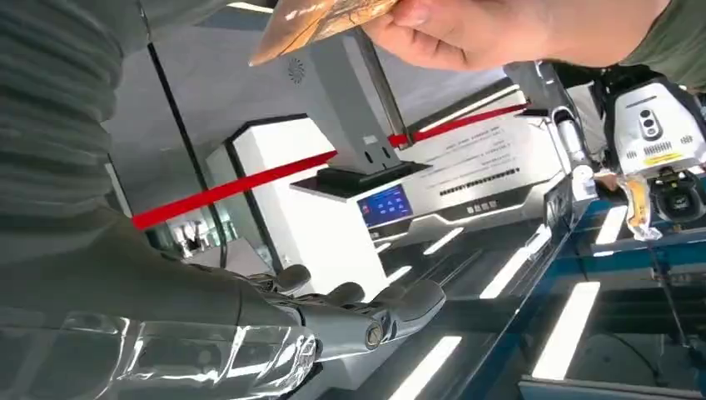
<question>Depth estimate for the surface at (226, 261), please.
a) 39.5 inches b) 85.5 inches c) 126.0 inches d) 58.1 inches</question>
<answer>d</answer>
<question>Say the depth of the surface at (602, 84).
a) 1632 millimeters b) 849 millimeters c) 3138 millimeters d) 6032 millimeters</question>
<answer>a</answer>
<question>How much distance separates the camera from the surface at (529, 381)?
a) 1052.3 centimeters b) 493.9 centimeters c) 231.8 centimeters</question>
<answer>c</answer>
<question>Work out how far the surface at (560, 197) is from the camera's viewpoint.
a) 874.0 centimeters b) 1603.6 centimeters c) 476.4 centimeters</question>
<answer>c</answer>
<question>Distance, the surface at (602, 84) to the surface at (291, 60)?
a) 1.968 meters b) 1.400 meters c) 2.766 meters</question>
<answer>b</answer>
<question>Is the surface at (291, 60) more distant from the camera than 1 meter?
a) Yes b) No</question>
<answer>a</answer>
